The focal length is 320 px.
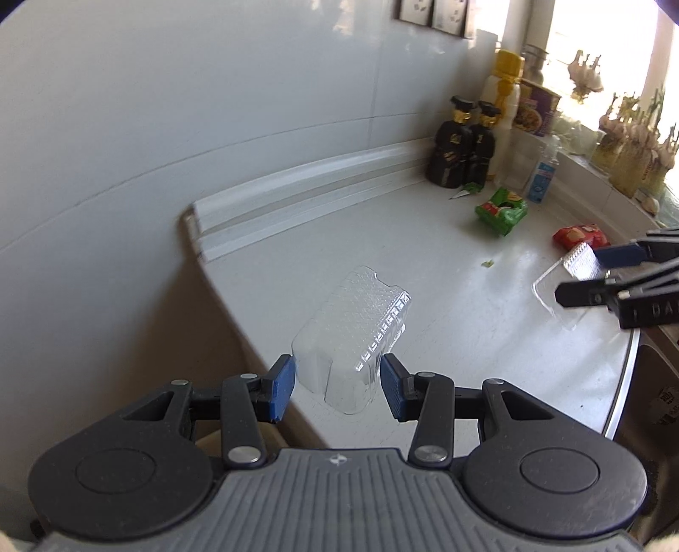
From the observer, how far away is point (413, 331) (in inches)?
10.35

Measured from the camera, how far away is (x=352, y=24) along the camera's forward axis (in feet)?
0.721

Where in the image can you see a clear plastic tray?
(357,336)

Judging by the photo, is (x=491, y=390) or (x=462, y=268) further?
(x=462, y=268)

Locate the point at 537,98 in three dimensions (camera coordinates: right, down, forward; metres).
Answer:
(0.315, -0.299, 0.355)

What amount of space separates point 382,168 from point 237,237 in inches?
7.92

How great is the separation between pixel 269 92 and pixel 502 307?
0.297 m

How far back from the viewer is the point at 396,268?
0.313m

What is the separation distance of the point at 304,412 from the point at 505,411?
16.4 centimetres

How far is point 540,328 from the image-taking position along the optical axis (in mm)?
272

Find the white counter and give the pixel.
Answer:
[425, 263]

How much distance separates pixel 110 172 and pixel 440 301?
0.306 metres

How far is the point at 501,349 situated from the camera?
25.3cm

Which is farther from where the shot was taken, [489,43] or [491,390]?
[489,43]

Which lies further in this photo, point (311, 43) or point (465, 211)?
point (465, 211)

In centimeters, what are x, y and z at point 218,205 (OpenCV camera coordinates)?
(-10.7, -7.3, 26.2)

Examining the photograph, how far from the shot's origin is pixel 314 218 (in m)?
0.351

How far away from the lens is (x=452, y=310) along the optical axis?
0.281 metres

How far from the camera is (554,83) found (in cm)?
35.9
